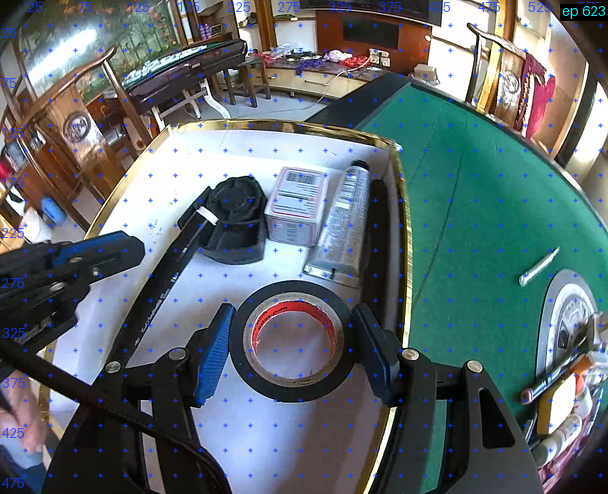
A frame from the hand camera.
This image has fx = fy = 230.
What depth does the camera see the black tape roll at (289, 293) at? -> 0.115 metres
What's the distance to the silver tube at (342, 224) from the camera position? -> 0.160 metres
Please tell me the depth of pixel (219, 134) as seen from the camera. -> 0.196 metres
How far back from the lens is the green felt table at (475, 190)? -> 0.197 metres
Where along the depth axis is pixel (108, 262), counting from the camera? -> 0.098 metres
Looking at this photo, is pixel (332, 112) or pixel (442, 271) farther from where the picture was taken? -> pixel (332, 112)
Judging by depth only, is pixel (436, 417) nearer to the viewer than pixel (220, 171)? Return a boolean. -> true
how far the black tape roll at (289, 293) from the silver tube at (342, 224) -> 0.070 metres
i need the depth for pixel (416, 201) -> 0.194 metres
